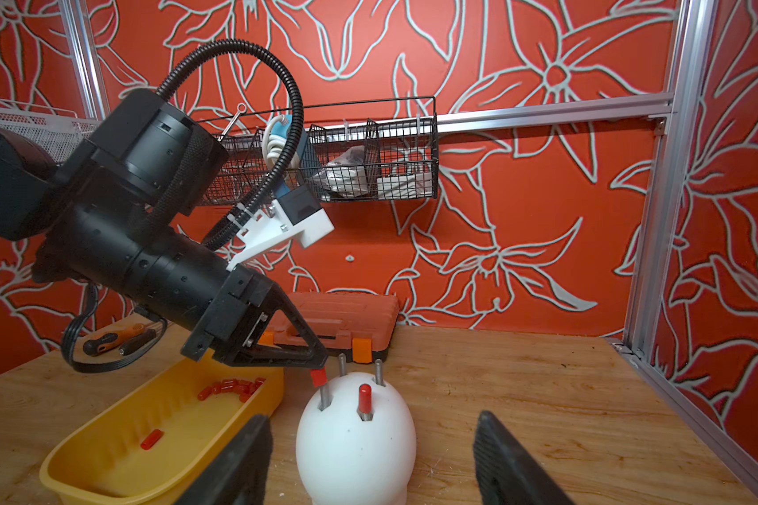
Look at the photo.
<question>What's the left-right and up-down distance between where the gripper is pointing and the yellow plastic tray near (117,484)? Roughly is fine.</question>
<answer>left by 29 centimeters and down by 27 centimeters</answer>
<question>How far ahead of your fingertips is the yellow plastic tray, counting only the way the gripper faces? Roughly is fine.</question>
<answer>approx. 13 centimeters</answer>
